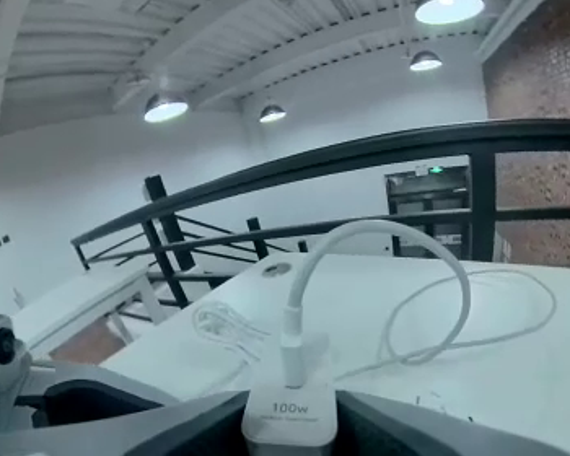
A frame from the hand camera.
Please tell me the depth of the surface at (303,92) as seen from the camera.
A: 9.72 m
B: 2.81 m
C: 18.08 m
D: 5.22 m

D

which is deeper the surface at (324,227) or the surface at (127,363)
A: the surface at (324,227)
B: the surface at (127,363)

A

Is it the surface at (495,75) or the surface at (445,186) that's closer to the camera?
A: the surface at (445,186)
B: the surface at (495,75)

B

Which one is more distant from the lens: the surface at (160,98) or the surface at (466,398)?
A: the surface at (160,98)
B: the surface at (466,398)

A

